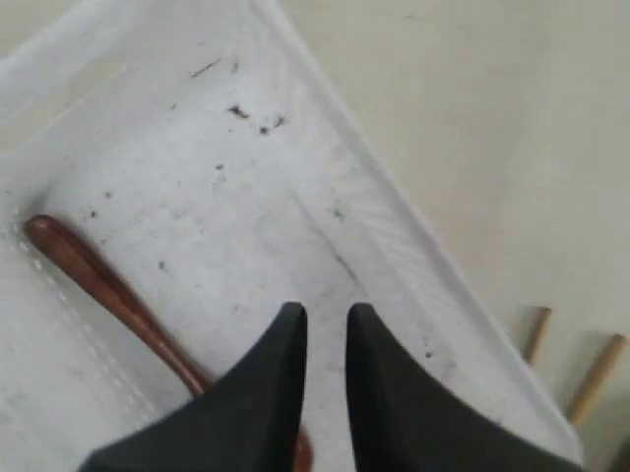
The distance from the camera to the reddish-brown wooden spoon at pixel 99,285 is 22.2 cm.
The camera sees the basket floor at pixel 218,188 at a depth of 22.5 cm.
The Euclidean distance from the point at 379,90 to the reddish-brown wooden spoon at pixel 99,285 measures 15.6 cm.
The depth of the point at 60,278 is 22.5 cm.
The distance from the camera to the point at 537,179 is 23.2 cm.
